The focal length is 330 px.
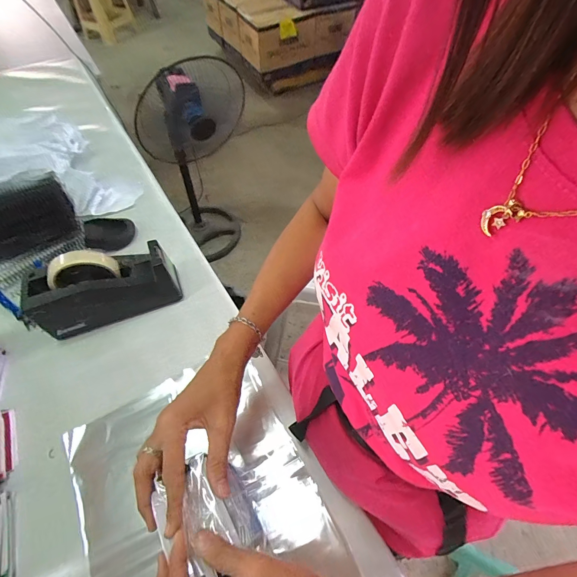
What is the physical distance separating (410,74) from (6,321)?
651 millimetres

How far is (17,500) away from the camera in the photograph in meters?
0.393

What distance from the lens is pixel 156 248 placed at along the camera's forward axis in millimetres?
504

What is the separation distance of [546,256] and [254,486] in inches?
15.68

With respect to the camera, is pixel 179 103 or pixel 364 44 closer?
pixel 364 44

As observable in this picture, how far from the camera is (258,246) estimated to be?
1.655 metres

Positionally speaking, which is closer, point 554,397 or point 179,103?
point 554,397

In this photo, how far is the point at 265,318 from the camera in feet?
1.198

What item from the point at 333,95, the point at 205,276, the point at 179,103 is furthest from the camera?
the point at 179,103

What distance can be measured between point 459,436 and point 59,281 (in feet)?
1.665

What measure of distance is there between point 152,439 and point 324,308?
0.199m

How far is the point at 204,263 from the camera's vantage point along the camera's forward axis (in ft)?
1.965

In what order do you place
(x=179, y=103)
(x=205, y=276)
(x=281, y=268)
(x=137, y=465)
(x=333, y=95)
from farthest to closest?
(x=179, y=103), (x=205, y=276), (x=281, y=268), (x=137, y=465), (x=333, y=95)

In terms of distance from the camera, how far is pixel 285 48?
1895 mm

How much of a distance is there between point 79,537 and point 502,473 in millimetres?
447

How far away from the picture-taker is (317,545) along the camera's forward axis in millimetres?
380

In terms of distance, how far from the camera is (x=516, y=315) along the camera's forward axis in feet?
0.513

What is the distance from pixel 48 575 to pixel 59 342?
285 mm

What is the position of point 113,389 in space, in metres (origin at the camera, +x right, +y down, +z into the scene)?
(-0.247, 0.143, 0.462)

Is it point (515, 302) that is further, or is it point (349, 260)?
point (349, 260)

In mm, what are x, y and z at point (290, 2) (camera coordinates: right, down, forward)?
(11, -1554, 1783)

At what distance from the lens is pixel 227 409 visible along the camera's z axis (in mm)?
314

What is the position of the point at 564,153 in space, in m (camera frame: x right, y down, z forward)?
(0.107, -0.052, 0.127)
